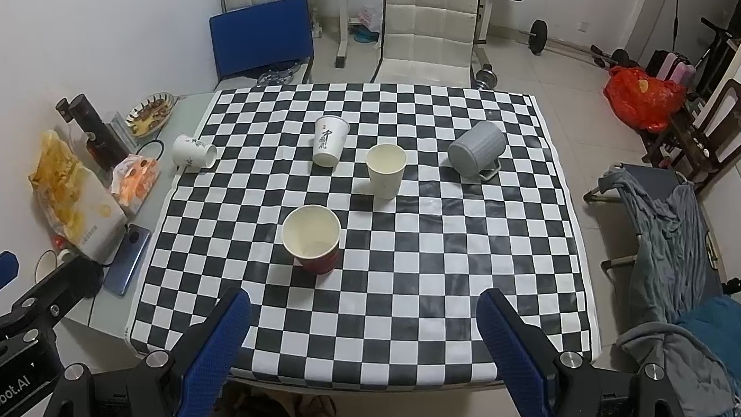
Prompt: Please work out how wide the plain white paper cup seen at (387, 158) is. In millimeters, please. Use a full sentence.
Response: To fit around the plain white paper cup seen at (387, 158), the fingers should spread 61 millimeters.

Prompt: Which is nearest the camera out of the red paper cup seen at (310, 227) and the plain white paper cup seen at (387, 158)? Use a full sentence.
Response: The nearer to the camera, of the red paper cup seen at (310, 227) and the plain white paper cup seen at (387, 158), is the red paper cup.

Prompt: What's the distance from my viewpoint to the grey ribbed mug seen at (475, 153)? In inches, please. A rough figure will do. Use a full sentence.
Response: The grey ribbed mug seen at (475, 153) is at a depth of 23 inches.

